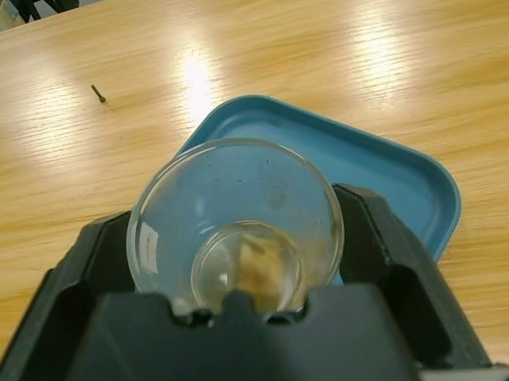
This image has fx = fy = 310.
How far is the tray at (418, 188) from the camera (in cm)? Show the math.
Actual size ~ 17.0 cm
Opposite edges: (210, 114), (458, 218)
Size in the image = sqrt((458 - 210)**2 + (218 - 114)**2) = 269 px
Distance from the camera = focal length * actual size / size in the image = 310 * 17.0 / 269 = 19.6 cm
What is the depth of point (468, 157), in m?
0.186
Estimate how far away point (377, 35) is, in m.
0.237
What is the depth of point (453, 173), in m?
0.184
